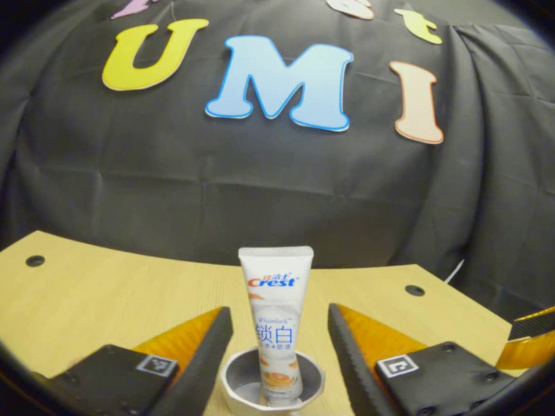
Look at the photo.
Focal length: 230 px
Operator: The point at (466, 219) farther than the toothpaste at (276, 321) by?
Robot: about 57.0 centimeters
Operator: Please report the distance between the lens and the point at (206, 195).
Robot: about 59.1 centimeters
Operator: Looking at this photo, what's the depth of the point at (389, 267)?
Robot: about 60.3 centimeters
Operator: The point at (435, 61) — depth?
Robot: about 54.4 centimeters
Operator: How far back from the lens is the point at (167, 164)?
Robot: about 56.4 centimeters
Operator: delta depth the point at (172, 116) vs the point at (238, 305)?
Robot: about 16.7 centimeters
